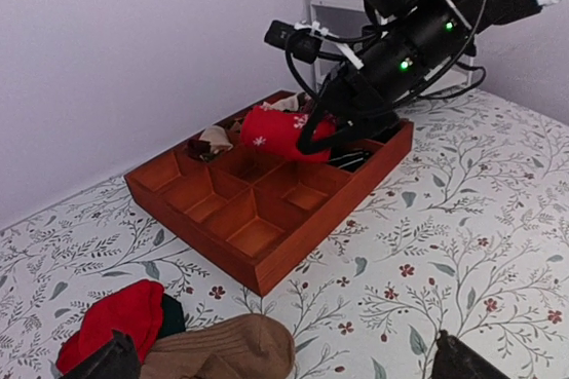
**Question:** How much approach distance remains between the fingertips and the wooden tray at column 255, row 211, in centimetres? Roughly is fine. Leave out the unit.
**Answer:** 31

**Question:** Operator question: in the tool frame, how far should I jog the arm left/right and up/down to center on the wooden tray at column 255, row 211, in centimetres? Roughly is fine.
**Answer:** 3 left, 13 down

